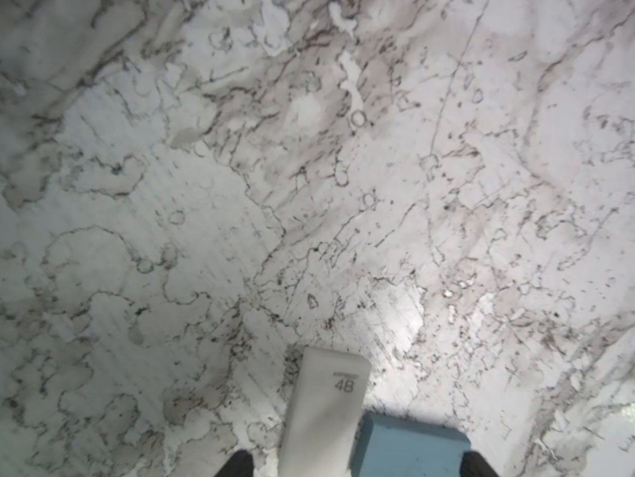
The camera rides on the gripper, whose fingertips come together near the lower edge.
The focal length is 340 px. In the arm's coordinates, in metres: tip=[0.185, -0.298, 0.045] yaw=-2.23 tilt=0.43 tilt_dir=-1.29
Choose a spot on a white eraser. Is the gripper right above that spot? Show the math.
White eraser: at (323, 412)
Where the gripper would land: (331, 419)
Offset right in the picture ~ -0.003 m
Offset up in the picture ~ 0.004 m
Picture right, in the arm's axes = (cos(yaw), sin(yaw)) = (cos(-2.23), sin(-2.23)) = (-0.612, -0.790)
Picture up, in the arm's axes = (-sin(yaw), cos(yaw)) = (0.790, -0.612)
Move = offset right * picture right + offset up * picture up = -0.003 * (-0.612, -0.790) + 0.004 * (0.790, -0.612) = (0.005, 0.000) m
Goal = tip + move = (0.185, -0.298) + (0.005, 0.000) = (0.190, -0.298) m
Length of the move = sqrt(0.005**2 + 0.000**2) = 0.005 m
Lined up (within 0.02 m)? 0.005 < 0.02, so yes
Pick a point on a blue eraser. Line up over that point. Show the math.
Blue eraser: at (408, 456)
Where the gripper would land: (331, 419)
Offset right in the picture ~ 0.029 m
Offset up in the picture ~ -0.018 m
Picture right, in the arm's axes = (cos(yaw), sin(yaw)) = (cos(-2.23), sin(-2.23)) = (-0.612, -0.790)
Picture up, in the arm's axes = (-sin(yaw), cos(yaw)) = (0.790, -0.612)
Move = offset right * picture right + offset up * picture up = 0.029 * (-0.612, -0.790) + (-0.018) * (0.790, -0.612) = (-0.032, -0.012) m
Goal = tip + move = (0.185, -0.298) + (-0.032, -0.012) = (0.153, -0.310) m
Length of the move = sqrt((-0.032)**2 + (-0.012)**2) = 0.034 m
Lined up before moving (within 0.02 m)? 0.034 >= 0.02, so no
